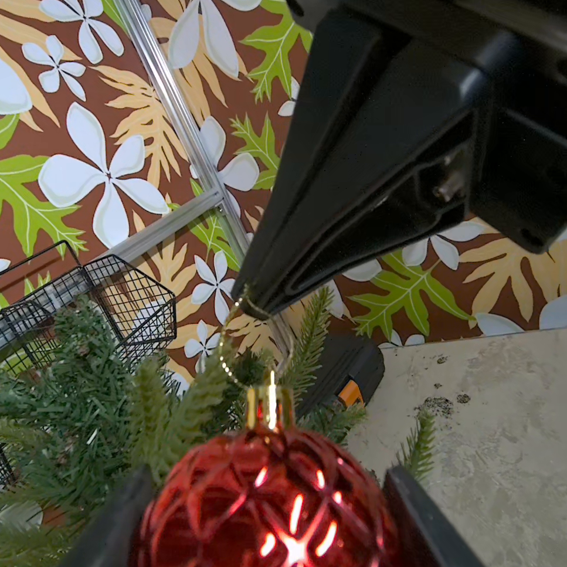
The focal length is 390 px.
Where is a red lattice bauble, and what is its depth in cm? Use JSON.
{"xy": [267, 538], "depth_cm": 6.1}
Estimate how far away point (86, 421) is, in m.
0.19
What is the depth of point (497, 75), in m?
0.08
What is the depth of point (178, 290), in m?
0.73
